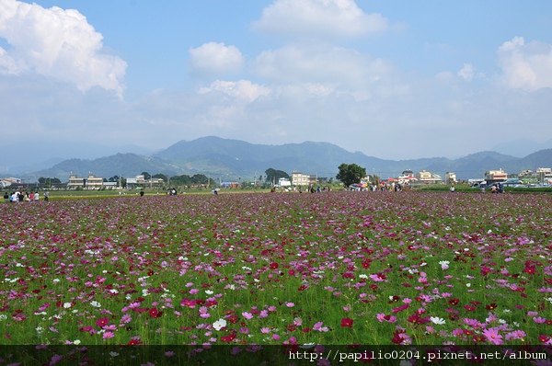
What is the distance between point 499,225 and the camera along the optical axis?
12891 millimetres

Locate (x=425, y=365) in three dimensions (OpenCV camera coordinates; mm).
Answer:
(1381, 1687, 3559)

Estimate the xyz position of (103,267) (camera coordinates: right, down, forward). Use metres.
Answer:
(-3.89, 1.90, 8.70)

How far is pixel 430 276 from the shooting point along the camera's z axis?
22.9 ft

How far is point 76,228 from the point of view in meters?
14.9

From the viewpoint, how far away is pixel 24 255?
9.85 meters

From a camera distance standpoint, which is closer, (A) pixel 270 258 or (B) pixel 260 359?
(B) pixel 260 359

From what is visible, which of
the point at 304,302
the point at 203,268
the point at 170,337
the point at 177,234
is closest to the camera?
the point at 170,337

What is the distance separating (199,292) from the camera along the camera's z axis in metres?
6.54

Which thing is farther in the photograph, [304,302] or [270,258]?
[270,258]

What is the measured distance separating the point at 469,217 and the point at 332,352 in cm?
1334

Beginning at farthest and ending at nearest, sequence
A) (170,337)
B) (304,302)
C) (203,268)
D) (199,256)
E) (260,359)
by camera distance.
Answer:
(199,256) → (203,268) → (304,302) → (170,337) → (260,359)

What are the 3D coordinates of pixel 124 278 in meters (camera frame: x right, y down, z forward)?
(-3.01, 1.89, 7.65)

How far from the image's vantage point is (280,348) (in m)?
4.05

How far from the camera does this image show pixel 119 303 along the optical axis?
6.03 metres

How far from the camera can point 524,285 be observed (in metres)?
6.10

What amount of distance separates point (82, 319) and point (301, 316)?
3.00 metres

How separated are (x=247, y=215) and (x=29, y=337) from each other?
13418mm

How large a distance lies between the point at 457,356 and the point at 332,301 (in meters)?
2.42

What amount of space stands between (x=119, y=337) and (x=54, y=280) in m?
3.08

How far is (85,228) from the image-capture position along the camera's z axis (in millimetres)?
14898

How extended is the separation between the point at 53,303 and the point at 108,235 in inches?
288

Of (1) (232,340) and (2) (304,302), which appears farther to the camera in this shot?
(2) (304,302)
